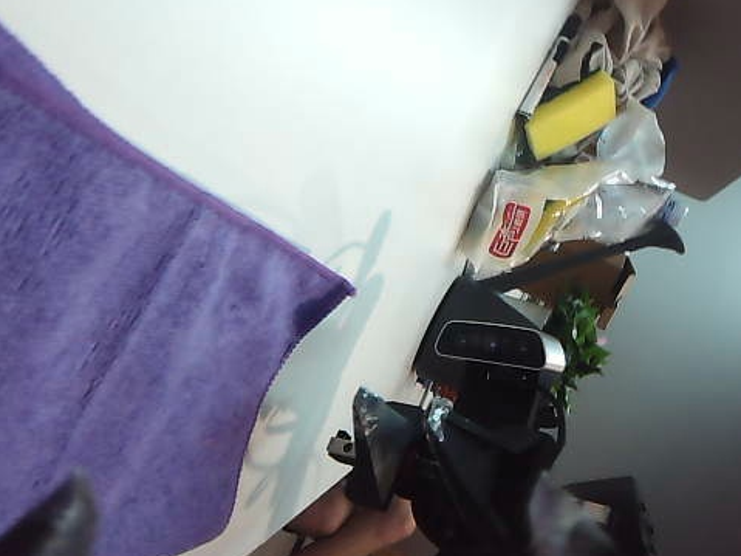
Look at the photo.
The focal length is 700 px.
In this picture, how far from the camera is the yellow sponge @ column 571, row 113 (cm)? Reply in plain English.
The distance from the camera to the yellow sponge @ column 571, row 113 is 78.8 cm.

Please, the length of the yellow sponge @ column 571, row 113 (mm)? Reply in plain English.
In real life, the yellow sponge @ column 571, row 113 is about 109 mm long.

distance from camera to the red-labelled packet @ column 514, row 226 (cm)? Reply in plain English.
The estimated depth of the red-labelled packet @ column 514, row 226 from the camera is 77.9 cm.

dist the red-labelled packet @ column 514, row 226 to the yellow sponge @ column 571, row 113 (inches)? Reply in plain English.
Between the red-labelled packet @ column 514, row 226 and the yellow sponge @ column 571, row 113, the distance is 5.6 in.

